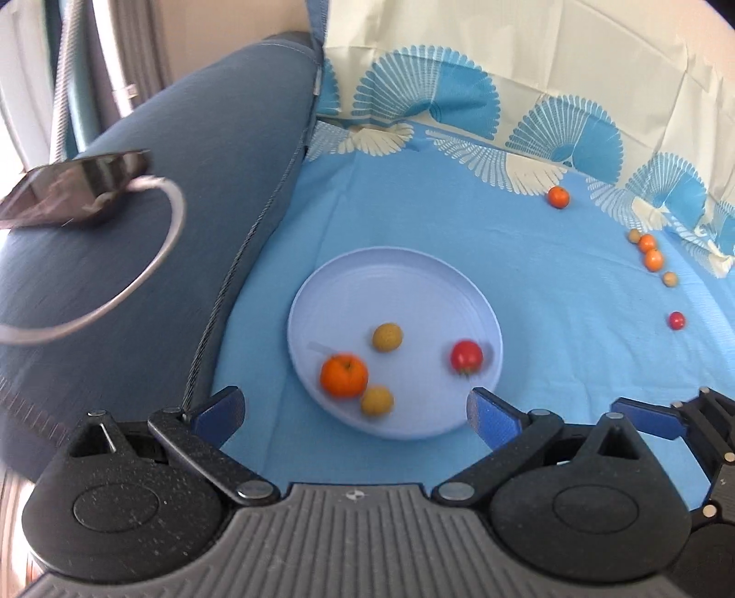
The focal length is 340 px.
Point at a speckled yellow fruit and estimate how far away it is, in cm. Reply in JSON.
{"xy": [389, 335], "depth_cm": 30.6}
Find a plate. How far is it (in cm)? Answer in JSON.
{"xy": [363, 289], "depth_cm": 34.3}
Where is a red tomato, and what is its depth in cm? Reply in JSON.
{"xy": [465, 358], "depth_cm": 29.4}
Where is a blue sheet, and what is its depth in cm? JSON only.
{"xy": [578, 306], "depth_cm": 37.2}
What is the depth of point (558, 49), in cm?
39.2
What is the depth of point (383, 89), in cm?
49.4
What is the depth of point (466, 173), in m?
0.506
